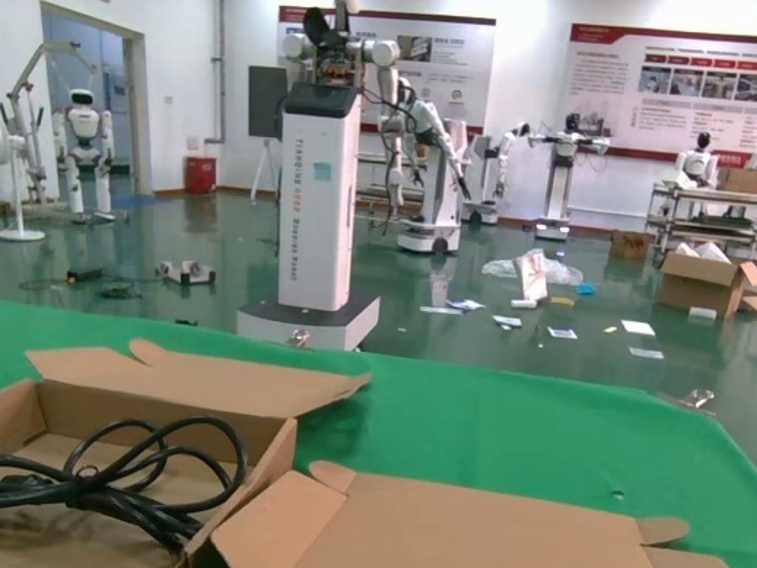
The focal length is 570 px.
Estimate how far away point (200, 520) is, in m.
0.43
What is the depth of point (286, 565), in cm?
33.0
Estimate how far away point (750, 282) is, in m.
4.82
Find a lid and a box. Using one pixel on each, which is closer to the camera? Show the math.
Lid: at (191, 380), depth: about 61.8 cm
Box: at (82, 558), depth: about 37.9 cm
Depths: 37.9 < 61.8
Closer to the camera: box
